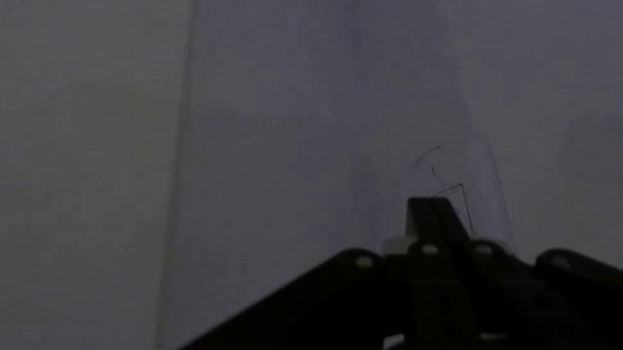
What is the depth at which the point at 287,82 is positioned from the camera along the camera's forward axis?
30.6 cm

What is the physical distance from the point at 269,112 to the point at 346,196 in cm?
7.1

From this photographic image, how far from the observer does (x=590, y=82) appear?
215 millimetres

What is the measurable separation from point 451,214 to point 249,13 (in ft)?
0.699

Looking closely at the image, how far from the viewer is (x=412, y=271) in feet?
0.372

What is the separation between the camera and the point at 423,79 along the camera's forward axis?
306 mm

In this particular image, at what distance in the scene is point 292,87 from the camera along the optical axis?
0.307 m

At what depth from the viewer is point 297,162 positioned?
0.285 meters

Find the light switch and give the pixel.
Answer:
(461, 208)

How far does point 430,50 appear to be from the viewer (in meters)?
0.308

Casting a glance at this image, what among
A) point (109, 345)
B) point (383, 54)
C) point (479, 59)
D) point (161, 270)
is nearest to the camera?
point (109, 345)

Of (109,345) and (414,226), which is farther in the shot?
(109,345)

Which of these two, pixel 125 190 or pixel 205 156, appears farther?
pixel 205 156

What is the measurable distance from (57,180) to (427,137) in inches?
7.87

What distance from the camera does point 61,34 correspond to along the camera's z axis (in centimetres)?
21.6

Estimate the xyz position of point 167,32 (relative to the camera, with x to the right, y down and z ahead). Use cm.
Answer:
(-7.6, -7.6, 25.5)

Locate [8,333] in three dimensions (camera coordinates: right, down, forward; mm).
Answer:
(-101, 53, 165)

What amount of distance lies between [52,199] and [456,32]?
241 mm
